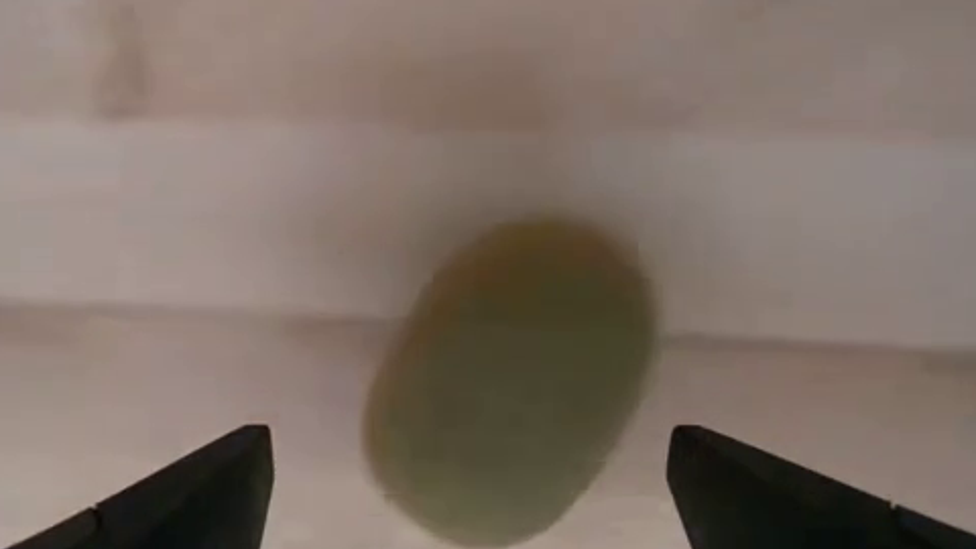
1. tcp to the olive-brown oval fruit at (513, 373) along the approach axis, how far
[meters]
0.060
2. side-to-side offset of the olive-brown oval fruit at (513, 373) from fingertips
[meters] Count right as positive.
+0.014
